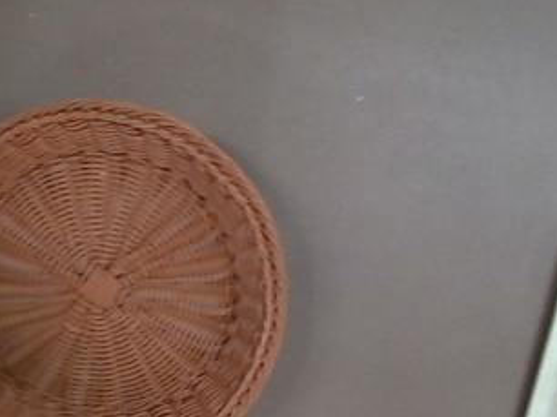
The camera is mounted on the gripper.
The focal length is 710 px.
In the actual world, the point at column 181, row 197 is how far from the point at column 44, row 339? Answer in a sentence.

The direct distance between the point at column 181, row 197 and the point at column 44, row 339 works out to 16.4 centimetres.

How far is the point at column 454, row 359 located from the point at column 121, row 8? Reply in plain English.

Straight-line distance, the point at column 454, row 359 to the point at column 121, row 8: 39.6 centimetres.

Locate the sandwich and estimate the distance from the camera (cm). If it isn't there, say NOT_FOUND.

NOT_FOUND

